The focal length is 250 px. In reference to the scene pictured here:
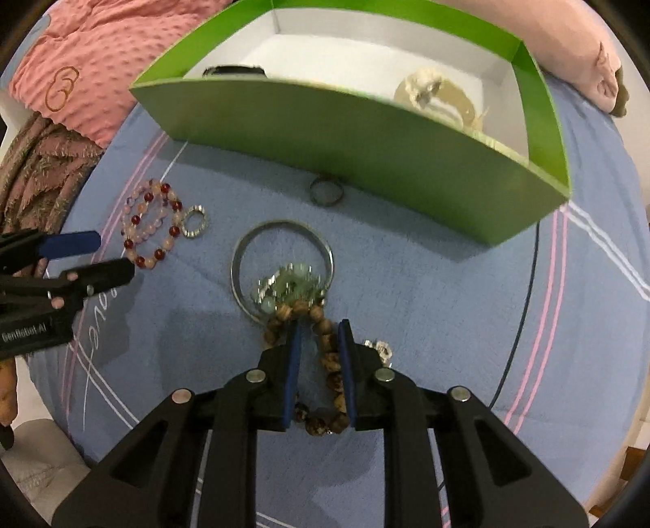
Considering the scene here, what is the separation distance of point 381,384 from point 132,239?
19.7cm

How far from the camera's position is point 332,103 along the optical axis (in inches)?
3.46

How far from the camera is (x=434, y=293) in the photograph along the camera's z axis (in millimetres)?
132

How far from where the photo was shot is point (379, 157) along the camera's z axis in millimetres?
111

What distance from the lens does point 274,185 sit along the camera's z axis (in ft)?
0.511

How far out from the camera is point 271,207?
0.500 ft

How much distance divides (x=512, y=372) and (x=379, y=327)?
9.9 centimetres

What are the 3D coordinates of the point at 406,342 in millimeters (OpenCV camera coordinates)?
(46, 42, 127)

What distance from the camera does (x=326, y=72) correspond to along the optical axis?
17.8 cm

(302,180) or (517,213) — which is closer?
(517,213)

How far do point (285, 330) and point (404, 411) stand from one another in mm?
77

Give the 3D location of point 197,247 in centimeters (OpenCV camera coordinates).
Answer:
(-8.2, -1.1, 15.1)

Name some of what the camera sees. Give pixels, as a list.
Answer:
- cream bracelet (438, 93)
- wooden bead bracelet (329, 358)

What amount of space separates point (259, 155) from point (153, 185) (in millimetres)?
98

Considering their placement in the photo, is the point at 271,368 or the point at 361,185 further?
the point at 361,185

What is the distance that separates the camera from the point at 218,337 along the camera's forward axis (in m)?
0.137

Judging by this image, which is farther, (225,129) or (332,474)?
(225,129)

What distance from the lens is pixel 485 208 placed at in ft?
0.342
